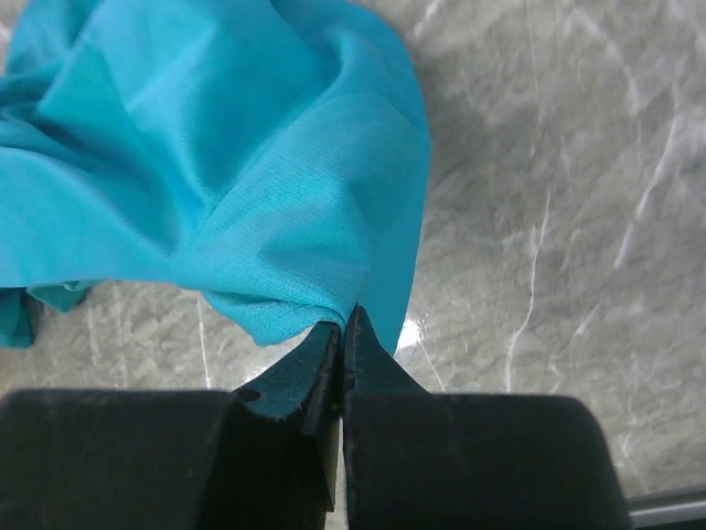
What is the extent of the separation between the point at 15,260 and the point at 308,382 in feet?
0.896

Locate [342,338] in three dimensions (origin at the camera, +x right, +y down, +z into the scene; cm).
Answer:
(-0.5, 2.0, 11.4)

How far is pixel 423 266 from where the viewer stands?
0.270 metres

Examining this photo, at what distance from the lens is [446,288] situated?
269 millimetres

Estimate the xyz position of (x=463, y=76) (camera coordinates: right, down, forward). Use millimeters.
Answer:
(58, -106, 246)

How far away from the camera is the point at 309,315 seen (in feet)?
0.491

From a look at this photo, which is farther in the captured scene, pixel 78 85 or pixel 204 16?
pixel 78 85

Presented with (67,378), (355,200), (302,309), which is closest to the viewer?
(302,309)

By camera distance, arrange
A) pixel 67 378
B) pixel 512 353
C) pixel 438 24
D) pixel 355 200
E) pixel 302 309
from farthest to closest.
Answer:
pixel 67 378 → pixel 512 353 → pixel 438 24 → pixel 355 200 → pixel 302 309

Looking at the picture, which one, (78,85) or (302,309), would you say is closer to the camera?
(302,309)

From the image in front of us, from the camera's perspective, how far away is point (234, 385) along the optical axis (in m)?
0.322

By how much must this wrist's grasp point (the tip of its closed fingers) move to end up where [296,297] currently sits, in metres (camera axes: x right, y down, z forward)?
(-0.018, -0.006, 0.004)

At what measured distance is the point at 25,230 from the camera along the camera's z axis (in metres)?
0.256

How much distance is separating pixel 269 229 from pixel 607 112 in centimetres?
19.0

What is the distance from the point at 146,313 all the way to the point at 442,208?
9.35 inches

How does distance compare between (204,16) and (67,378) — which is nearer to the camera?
(204,16)

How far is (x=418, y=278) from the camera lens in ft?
0.894

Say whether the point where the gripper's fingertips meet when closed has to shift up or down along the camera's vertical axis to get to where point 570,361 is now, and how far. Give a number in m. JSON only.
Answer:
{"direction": "down", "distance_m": 0.040}

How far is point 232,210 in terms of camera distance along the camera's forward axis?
18.7 cm

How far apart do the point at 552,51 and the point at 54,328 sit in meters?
0.418

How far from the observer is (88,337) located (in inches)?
13.86

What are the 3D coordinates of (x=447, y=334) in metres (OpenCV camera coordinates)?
(0.054, 0.045, 0.273)

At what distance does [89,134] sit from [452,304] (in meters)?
0.248

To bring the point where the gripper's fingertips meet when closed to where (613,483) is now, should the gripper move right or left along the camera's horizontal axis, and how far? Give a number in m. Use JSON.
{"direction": "right", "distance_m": 0.023}

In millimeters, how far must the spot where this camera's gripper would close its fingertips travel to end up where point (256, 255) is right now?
45

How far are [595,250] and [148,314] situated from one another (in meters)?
0.312

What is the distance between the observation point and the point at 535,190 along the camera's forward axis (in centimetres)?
24.6
